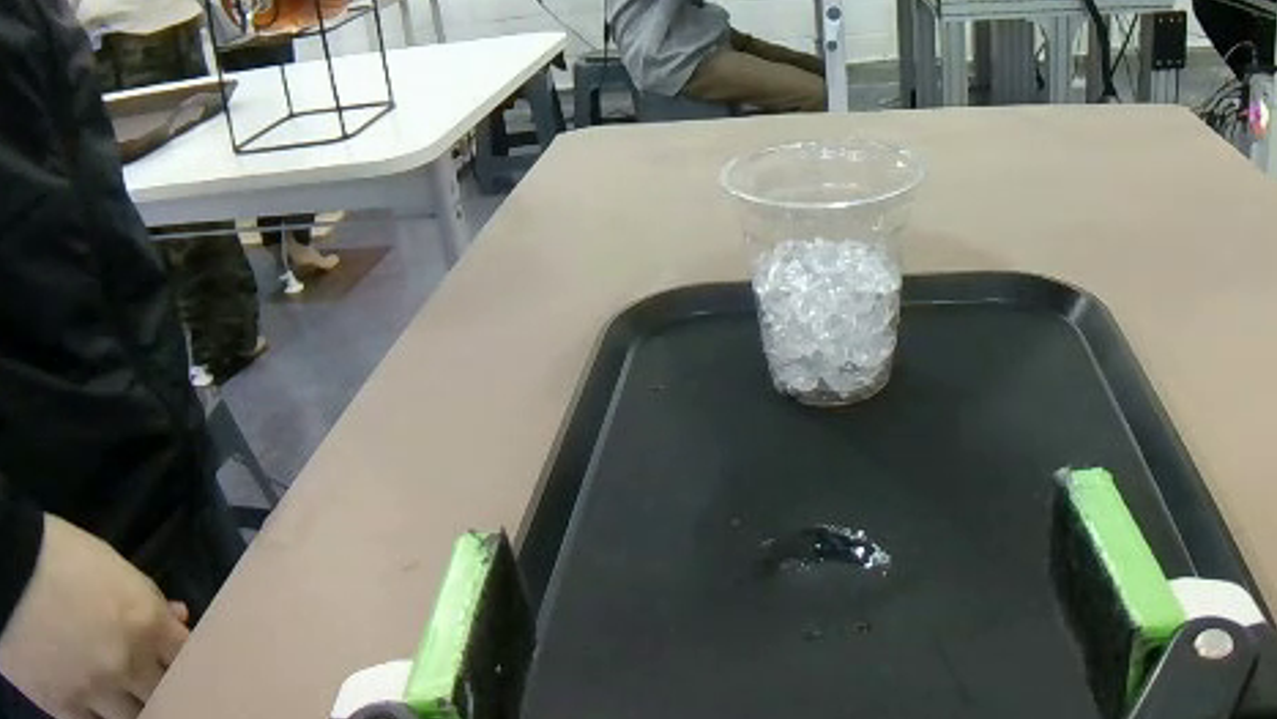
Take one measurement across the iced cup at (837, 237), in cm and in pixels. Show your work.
Real size ≈ 12.6 cm
Edges: (814, 142), (875, 392)
Size in pixels = √((875 − 814)² + (392 − 142)²) = 257 px
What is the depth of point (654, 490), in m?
0.41
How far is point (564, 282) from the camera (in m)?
0.61
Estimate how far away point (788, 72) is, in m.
2.42
